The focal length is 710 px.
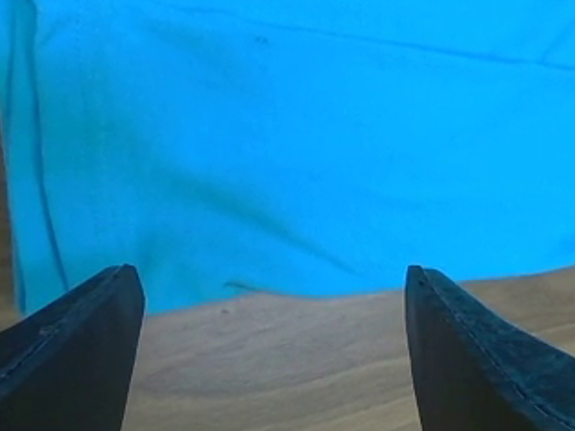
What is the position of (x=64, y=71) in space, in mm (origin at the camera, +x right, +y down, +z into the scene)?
(-63, -40, 200)

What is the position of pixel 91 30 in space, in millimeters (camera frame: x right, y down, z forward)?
(-56, -53, 202)

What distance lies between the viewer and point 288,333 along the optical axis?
250mm

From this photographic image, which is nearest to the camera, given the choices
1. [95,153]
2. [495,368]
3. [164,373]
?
[495,368]

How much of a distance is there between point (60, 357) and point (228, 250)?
0.127 m

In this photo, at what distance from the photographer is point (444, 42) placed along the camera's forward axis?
25.8 cm

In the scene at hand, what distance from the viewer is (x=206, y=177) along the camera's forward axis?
0.224 m

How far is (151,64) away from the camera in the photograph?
21.2 cm

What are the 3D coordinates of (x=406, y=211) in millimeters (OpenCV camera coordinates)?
(43, -1, 259)

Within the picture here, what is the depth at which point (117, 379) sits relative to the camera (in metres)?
0.138

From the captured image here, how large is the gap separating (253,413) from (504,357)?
0.550 ft

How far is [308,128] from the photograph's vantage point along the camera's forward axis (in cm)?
23.8

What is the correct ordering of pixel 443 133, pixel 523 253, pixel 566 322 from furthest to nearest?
pixel 566 322, pixel 523 253, pixel 443 133

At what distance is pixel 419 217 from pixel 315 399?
0.250ft

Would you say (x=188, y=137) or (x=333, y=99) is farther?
(x=333, y=99)

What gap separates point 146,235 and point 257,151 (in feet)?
0.146

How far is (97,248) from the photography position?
212 mm

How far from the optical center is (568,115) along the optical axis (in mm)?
289

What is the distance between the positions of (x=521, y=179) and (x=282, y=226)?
0.105m

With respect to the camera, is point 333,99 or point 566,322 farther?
point 566,322

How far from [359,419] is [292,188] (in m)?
0.095

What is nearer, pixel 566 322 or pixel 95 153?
pixel 95 153

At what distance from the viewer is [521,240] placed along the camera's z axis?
0.930ft
